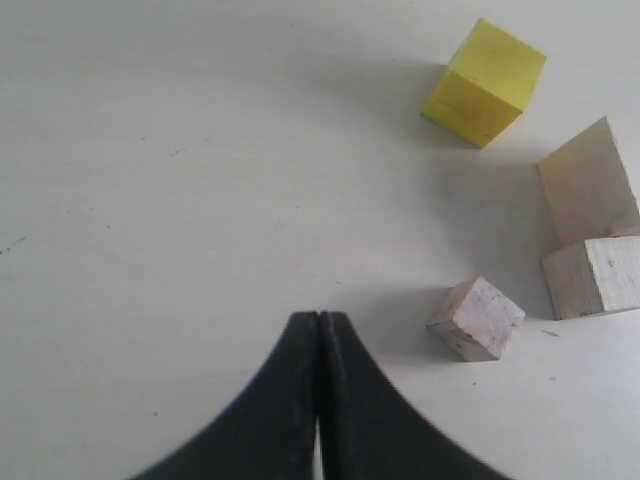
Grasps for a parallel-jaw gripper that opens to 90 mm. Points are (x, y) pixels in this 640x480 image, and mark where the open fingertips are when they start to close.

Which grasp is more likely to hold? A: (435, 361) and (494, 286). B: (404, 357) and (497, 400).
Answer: A

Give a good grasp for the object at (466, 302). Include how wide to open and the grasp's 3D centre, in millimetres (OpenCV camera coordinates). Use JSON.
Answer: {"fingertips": [[423, 299], [511, 341]], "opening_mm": 70, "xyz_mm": [106, 73, 352]}

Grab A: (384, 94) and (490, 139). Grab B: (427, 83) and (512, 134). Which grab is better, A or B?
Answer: B

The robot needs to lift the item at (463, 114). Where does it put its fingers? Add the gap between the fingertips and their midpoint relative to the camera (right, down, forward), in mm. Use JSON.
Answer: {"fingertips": [[426, 69], [526, 118]], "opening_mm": 89, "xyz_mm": [126, -98, 394]}

